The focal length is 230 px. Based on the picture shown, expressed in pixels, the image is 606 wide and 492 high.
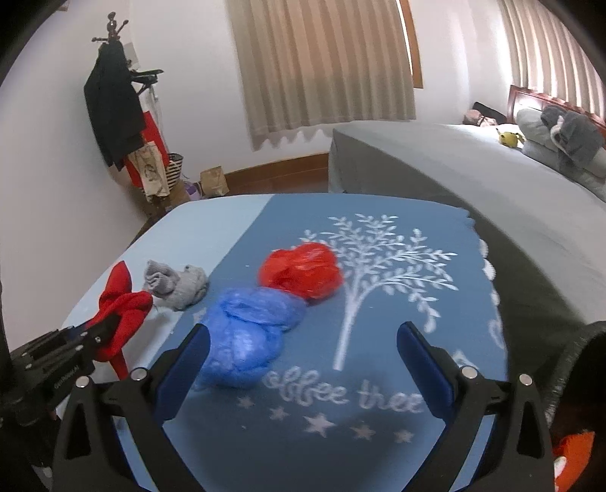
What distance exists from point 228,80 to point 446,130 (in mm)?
1719

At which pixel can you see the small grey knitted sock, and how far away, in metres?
(178,284), 0.211 metres

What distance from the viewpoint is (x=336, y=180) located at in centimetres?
155.5

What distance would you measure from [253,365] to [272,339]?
0.024 metres

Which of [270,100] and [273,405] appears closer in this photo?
[273,405]

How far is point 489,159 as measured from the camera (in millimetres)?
648

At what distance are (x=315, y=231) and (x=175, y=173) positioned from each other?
1559 mm

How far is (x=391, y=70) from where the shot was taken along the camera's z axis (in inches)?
58.74

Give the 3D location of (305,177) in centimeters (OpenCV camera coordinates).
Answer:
(1.4, -74.3, 205.6)

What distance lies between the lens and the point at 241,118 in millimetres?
1700

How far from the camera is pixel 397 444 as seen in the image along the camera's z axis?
0.340 ft

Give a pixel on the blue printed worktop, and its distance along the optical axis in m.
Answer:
[398,379], 0.141 m

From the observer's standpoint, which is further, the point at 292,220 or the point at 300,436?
the point at 292,220

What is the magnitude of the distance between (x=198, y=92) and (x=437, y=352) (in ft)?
7.288

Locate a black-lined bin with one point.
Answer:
(576,341)

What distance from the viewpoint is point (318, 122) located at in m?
1.785

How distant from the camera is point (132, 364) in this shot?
0.173m

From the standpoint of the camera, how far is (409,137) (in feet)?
3.070

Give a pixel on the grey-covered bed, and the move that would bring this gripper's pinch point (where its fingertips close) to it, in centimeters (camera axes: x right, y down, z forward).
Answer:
[474,170], offset (53.7, -31.3, 42.6)

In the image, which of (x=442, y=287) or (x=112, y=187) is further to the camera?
(x=112, y=187)

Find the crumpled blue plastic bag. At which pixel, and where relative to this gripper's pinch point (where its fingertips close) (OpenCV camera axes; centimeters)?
[250, 329], offset (-3.9, 1.5, 2.8)

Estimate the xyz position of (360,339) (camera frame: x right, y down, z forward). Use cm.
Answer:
(4.5, 6.5, 17.4)

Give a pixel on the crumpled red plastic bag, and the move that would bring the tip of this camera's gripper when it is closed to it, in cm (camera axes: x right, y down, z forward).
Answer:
[301, 273], offset (-0.3, -2.5, 5.4)
